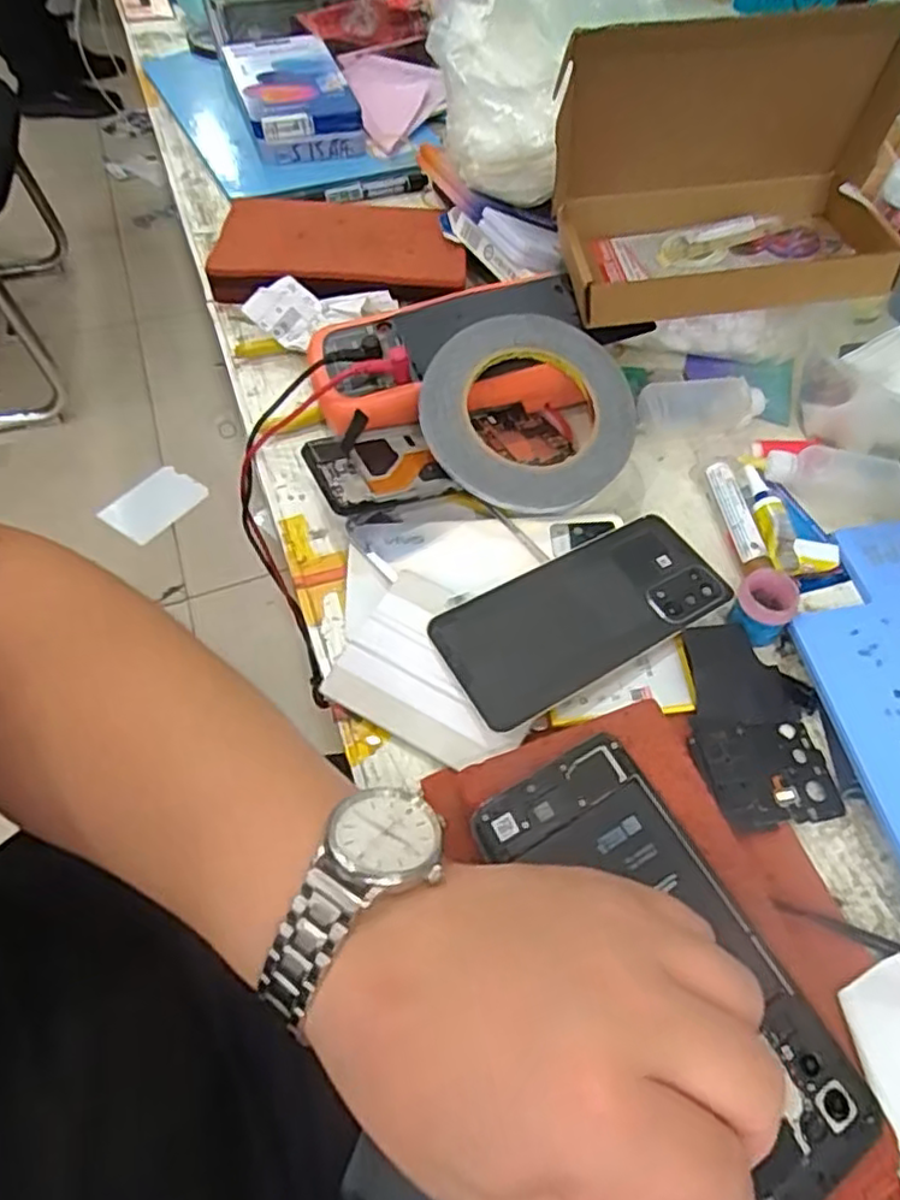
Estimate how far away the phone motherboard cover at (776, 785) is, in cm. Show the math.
Endpoints: (692, 724), (844, 814)
Actual size ≈ 8.4 cm
Apparent size = sqrt((844 - 692)^2 + (814 - 724)^2) = 177 px
Focal length ≈ 740 px
Distance = focal length * actual size / apparent size = 740 * 8.4 / 177 = 35.1 cm
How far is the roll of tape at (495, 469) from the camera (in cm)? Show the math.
Endpoints: (418, 415), (637, 415)
Actual size ≈ 12.9 cm
Apparent size = 637 - 418 = 219 px
Distance = focal length * actual size / apparent size = 740 * 12.9 / 219 = 43.6 cm
